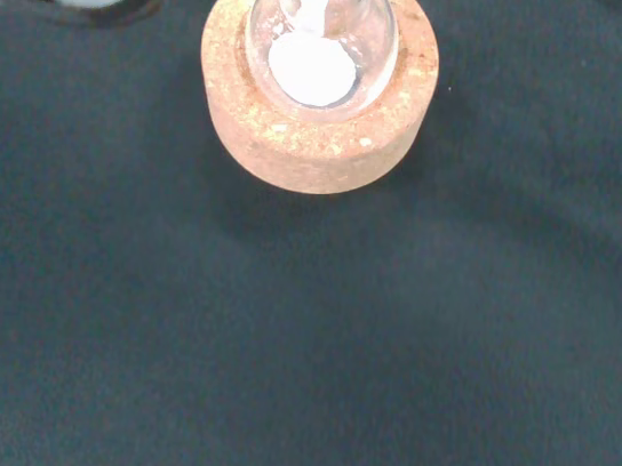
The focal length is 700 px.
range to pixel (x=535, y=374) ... 22.9 cm
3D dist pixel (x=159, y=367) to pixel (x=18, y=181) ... 8.1 cm
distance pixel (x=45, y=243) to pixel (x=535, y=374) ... 16.7 cm
